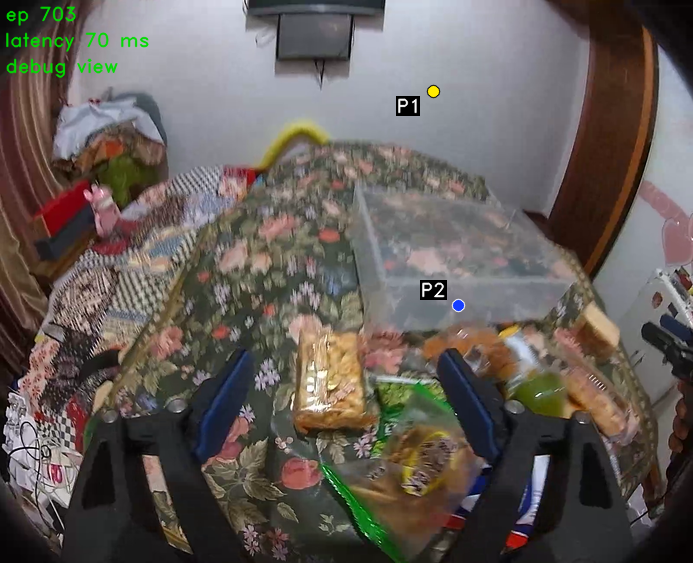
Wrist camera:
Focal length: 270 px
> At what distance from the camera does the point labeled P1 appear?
~1264 millimetres
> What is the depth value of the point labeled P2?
~226 millimetres
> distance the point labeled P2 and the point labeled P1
~1623 millimetres
